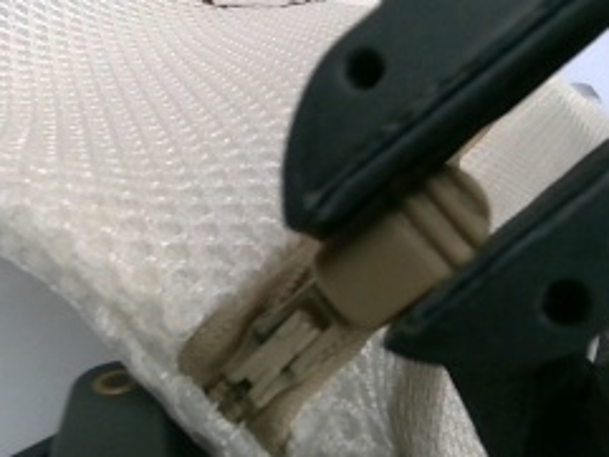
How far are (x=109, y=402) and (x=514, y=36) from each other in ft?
0.155

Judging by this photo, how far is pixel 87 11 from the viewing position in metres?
0.127

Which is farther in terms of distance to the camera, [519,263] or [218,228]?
[218,228]

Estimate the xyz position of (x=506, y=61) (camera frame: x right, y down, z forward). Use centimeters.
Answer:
(1.4, -1.1, 3.8)

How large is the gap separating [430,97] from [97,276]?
0.041 m

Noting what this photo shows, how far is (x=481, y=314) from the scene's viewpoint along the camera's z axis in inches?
1.45

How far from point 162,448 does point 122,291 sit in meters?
0.020

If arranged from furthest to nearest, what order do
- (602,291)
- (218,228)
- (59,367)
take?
(59,367) → (218,228) → (602,291)

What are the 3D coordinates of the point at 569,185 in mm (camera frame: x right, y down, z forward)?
(17, -3, 36)

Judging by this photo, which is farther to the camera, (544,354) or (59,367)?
(59,367)

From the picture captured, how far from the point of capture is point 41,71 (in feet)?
0.335

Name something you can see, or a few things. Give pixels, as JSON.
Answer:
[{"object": "bag", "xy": [69, 145]}]

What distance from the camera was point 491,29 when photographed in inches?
1.46

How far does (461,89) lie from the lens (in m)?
0.038

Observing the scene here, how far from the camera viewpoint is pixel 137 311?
0.060 metres

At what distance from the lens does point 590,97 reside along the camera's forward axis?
12.00 inches

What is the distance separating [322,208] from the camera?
40 mm
